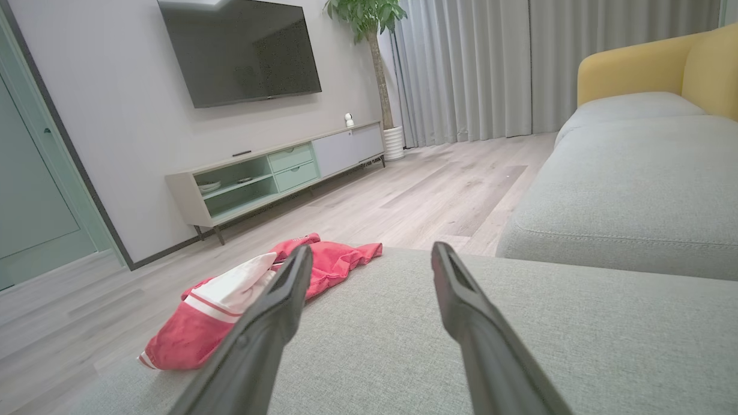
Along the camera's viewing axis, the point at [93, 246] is 236 cm out.
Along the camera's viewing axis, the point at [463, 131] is 387 cm out.
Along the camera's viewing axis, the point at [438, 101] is 394 cm out.
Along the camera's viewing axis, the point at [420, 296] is 35 cm out.
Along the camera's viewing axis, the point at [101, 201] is 173 cm out.
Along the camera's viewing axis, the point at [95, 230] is 233 cm out.
